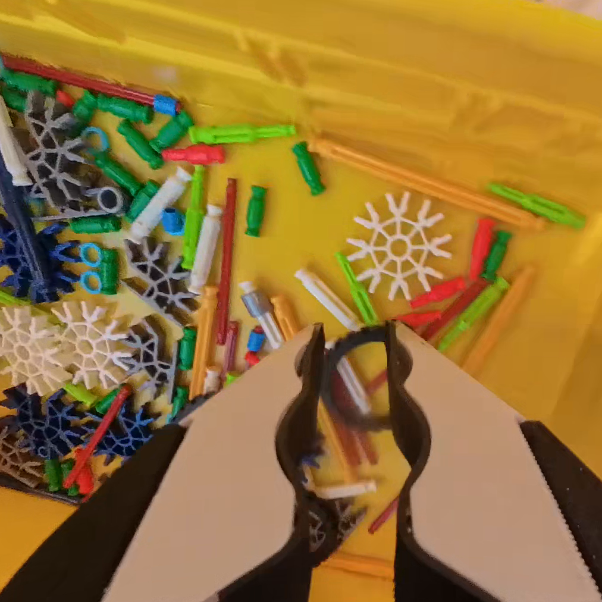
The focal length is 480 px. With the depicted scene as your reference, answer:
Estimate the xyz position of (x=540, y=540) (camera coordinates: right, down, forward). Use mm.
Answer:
(36, 36, 63)

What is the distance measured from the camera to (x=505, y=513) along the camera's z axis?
69 mm

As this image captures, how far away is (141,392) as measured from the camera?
0.213m

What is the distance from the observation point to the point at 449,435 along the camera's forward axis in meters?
0.087

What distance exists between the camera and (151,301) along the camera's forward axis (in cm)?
19.9

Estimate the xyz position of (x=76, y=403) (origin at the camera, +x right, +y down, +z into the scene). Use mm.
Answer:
(-95, 47, 217)

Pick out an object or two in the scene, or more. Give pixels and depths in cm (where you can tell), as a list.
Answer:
- black rubber ring [350,342]
- white snowflake connector [398,247]: 17.9 cm
- yellow bin [350,13]: 8.8 cm

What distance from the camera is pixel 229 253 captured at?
190 millimetres

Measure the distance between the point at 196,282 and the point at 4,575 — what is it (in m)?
0.138

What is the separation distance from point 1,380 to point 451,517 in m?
0.220

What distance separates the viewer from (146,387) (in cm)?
20.6

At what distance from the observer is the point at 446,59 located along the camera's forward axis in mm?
92

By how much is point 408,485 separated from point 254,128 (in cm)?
14.0

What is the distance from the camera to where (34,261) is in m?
0.201

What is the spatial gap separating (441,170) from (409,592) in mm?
141
